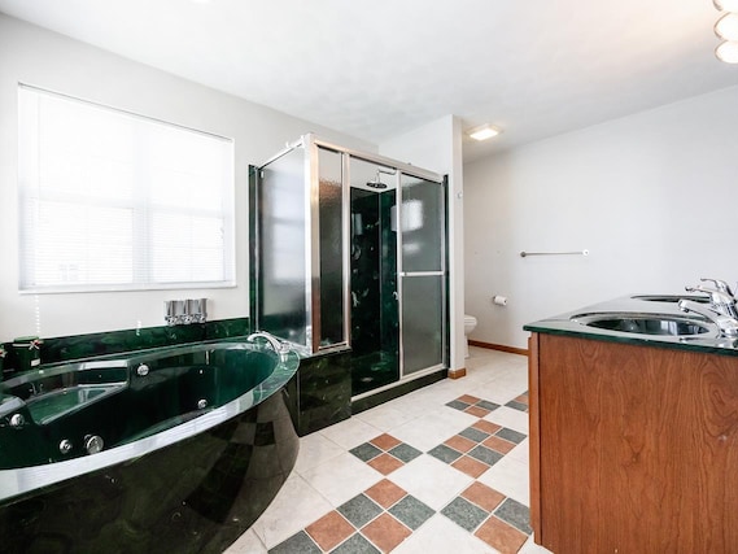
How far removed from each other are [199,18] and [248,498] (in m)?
2.49

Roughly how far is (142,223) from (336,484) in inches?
83.2

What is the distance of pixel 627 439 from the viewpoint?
3.50ft

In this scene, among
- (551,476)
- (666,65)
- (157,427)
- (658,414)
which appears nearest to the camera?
(658,414)

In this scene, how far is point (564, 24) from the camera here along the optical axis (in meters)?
2.00

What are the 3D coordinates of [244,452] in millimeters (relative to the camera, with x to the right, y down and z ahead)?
(-492, 684, 1229)

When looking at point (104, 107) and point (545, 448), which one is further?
point (104, 107)

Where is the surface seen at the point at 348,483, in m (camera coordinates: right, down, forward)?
(-0.11, 1.03, 1.61)

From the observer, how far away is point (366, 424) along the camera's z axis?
7.36 ft

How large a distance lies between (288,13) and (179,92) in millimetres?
1102

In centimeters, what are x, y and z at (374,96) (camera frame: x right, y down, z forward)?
(3, -152, 272)

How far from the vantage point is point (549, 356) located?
122 cm

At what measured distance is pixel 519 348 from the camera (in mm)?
4037

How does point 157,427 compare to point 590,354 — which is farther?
point 157,427

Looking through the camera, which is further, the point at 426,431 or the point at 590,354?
the point at 426,431

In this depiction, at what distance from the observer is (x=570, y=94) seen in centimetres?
282

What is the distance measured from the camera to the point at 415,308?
2985mm

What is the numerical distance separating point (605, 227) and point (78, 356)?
460cm

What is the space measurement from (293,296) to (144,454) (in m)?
1.50

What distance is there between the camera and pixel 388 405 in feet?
8.49

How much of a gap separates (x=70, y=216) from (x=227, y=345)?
1283 millimetres

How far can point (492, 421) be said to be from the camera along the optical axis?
232cm

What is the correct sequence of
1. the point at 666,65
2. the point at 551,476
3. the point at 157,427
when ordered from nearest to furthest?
the point at 551,476
the point at 157,427
the point at 666,65
